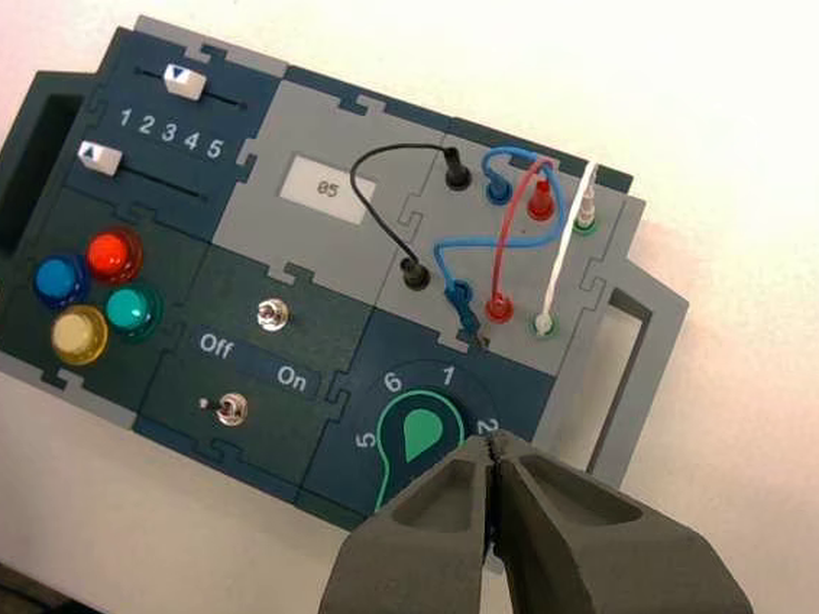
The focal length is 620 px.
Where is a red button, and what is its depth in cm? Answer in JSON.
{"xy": [112, 257], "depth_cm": 33.5}
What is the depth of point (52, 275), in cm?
33.8
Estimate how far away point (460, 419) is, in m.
0.292
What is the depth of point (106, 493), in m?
0.414
